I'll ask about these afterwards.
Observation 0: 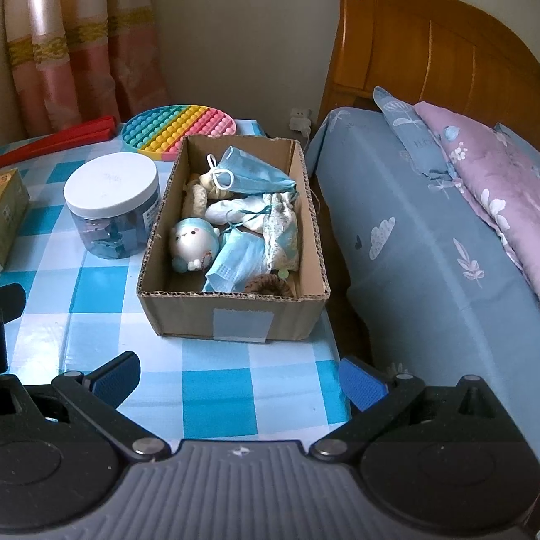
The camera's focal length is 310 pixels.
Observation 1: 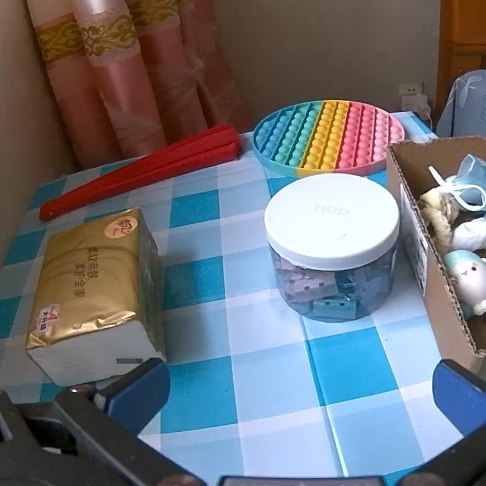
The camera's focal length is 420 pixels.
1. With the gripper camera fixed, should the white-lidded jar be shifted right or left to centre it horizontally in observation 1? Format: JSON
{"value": "left"}
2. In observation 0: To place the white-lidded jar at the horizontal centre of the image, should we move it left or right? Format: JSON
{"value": "right"}
